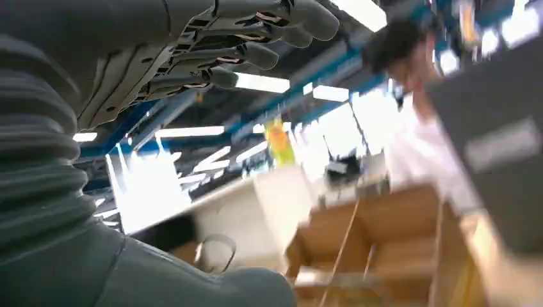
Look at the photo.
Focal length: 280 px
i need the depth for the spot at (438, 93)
13.5 in.

